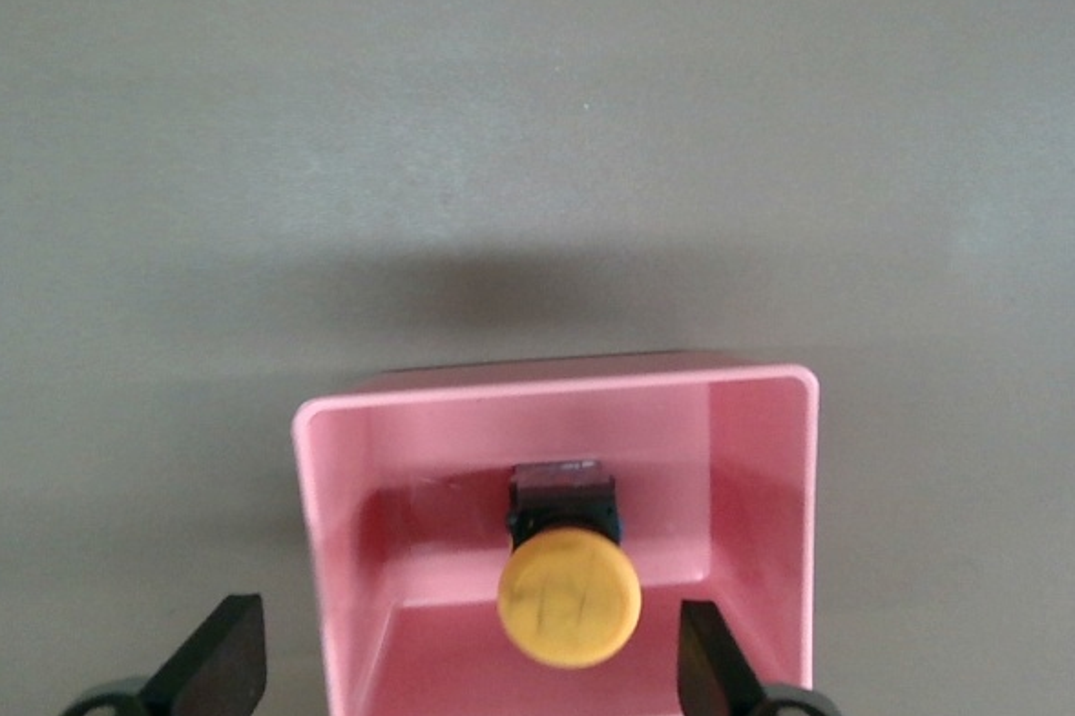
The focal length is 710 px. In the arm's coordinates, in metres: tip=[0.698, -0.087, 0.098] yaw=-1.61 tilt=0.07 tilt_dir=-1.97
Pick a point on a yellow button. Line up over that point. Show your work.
Yellow button: pixel (570, 594)
Going straight down, the gripper lands at: (474, 481)
Offset right in the image ≈ 0.025 m
Offset up in the image ≈ -0.008 m
Image right, in the arm's axes = (cos(yaw), sin(yaw)) = (cos(-1.61), sin(-1.61)) = (-0.039, -0.999)
Image up, in the arm's axes = (-sin(yaw), cos(yaw)) = (0.999, -0.039)
Move = offset right * image right + offset up * image up = 0.025 * (-0.039, -0.999) + (-0.008) * (0.999, -0.039) = (-0.009, -0.025) m
Goal = tip + move = (0.698, -0.087) + (-0.009, -0.025) = (0.689, -0.112) m
Length of the move = sqrt((-0.009)^2 + (-0.025)^2) = 0.027 m
Lined up to begin with (within 0.02 m)? 0.027 >= 0.02, so no
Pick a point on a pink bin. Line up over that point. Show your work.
Pink bin: pixel (705, 441)
Going straight down, the gripper lands at: (474, 481)
Offset right in the image ≈ 0.089 m
Offset up in the image ≈ 0.012 m
Image right, in the arm's axes = (cos(yaw), sin(yaw)) = (cos(-1.61), sin(-1.61)) = (-0.039, -0.999)
Image up, in the arm's axes = (-sin(yaw), cos(yaw)) = (0.999, -0.039)
Move = offset right * image right + offset up * image up = 0.089 * (-0.039, -0.999) + 0.012 * (0.999, -0.039) = (0.009, -0.089) m
Goal = tip + move = (0.698, -0.087) + (0.009, -0.089) = (0.707, -0.176) m
Length of the move = sqrt(0.009^2 + (-0.089)^2) = 0.089 m
Lined up to begin with (within 0.02 m)? 0.089 >= 0.02, so no
